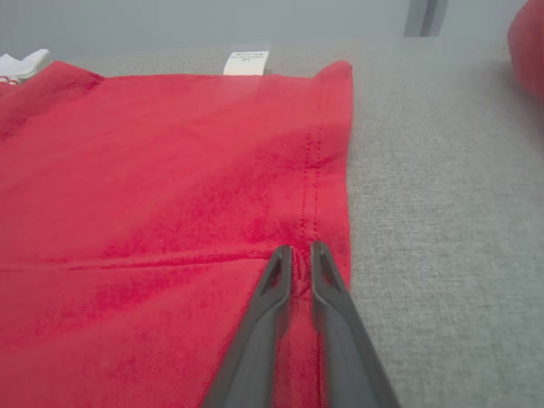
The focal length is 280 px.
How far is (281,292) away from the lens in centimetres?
7.7

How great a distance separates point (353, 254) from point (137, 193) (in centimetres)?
9.4

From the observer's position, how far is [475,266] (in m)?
0.09

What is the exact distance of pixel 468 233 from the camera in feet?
0.32

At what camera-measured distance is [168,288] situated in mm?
96

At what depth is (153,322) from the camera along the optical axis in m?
0.09

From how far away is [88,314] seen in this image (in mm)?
92

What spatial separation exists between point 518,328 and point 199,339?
0.10 metres

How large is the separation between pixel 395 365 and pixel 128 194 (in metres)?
0.12

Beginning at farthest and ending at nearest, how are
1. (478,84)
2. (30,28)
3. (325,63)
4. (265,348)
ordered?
(30,28) → (325,63) → (478,84) → (265,348)

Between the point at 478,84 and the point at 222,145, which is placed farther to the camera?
the point at 478,84

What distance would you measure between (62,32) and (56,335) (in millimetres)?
688

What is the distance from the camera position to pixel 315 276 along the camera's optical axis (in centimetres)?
8.1

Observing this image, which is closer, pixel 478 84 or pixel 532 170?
pixel 532 170

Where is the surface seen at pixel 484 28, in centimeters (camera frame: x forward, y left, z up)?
(46.3, -36.5, 30.4)

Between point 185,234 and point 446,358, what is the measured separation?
0.10 m

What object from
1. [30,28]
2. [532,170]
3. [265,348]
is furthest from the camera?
[30,28]

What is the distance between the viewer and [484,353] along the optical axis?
71 mm

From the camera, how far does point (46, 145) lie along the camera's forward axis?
158 millimetres

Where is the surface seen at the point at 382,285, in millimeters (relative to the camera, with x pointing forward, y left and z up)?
(88, -36, -27)

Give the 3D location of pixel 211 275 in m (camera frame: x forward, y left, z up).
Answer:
(0.097, 0.021, -0.025)

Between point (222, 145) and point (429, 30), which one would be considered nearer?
point (222, 145)
